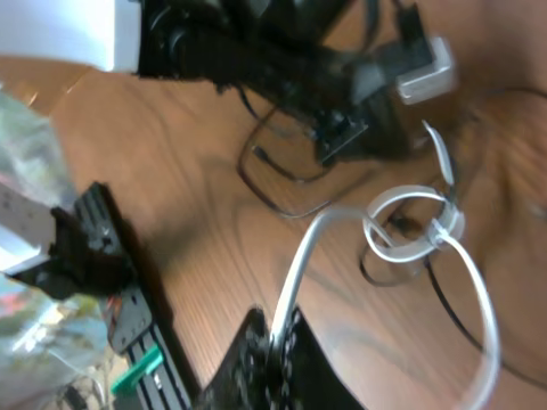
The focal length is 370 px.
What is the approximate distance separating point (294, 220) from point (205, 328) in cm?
16.9

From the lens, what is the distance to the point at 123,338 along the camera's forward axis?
1.498 feet

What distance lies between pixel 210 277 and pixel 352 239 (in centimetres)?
18.6

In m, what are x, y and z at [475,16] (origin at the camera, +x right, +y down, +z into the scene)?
(0.237, -0.222, 0.435)

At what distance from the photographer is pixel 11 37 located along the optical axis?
0.199 m

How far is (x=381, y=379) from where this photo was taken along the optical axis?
0.341 meters

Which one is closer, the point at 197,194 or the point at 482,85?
the point at 482,85

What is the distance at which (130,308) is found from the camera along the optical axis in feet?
1.540

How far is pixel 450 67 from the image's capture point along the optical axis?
11.02 inches

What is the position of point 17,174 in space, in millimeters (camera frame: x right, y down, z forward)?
(-650, -77, 915)

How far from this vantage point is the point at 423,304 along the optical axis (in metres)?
0.348

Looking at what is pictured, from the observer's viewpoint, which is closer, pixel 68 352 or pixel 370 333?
pixel 370 333

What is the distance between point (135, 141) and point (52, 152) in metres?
0.420

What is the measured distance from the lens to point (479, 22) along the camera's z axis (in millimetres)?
431

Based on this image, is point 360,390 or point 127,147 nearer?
point 360,390

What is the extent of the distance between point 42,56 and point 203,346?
0.344 metres

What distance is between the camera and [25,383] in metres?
1.473
